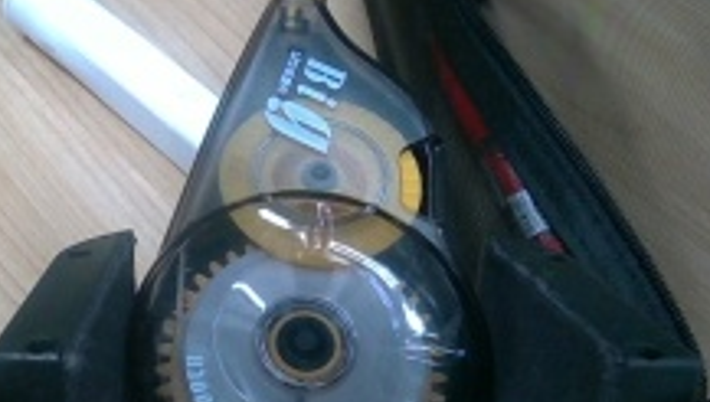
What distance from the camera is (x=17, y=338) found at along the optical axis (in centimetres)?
6.8

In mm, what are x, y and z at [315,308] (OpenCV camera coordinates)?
(-5, 13, 88)

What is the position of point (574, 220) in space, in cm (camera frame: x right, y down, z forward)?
(4.3, 0.4, 15.3)

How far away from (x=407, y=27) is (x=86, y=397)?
0.15 m

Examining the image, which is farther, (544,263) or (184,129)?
(184,129)

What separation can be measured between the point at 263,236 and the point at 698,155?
0.771ft

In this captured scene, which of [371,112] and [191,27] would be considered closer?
[371,112]

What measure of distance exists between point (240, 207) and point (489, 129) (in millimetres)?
86

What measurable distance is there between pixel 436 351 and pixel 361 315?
10 mm

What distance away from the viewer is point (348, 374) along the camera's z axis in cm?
8.7

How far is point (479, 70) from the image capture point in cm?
16.7

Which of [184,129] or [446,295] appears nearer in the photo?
[446,295]

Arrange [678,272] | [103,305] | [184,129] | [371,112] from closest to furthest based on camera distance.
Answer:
[103,305] → [371,112] → [184,129] → [678,272]

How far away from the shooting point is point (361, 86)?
10.7 centimetres

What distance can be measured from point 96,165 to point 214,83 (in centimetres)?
5.3

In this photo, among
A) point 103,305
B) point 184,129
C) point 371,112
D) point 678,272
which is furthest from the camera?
point 678,272

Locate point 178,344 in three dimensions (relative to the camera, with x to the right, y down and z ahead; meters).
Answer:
(-0.022, 0.018, 0.086)

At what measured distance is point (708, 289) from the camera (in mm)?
247

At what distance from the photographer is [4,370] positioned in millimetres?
65

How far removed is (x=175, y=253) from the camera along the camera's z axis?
9.0 cm

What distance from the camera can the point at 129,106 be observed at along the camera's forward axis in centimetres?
21.7

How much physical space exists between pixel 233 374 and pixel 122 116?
157 mm

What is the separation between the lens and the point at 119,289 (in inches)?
3.41
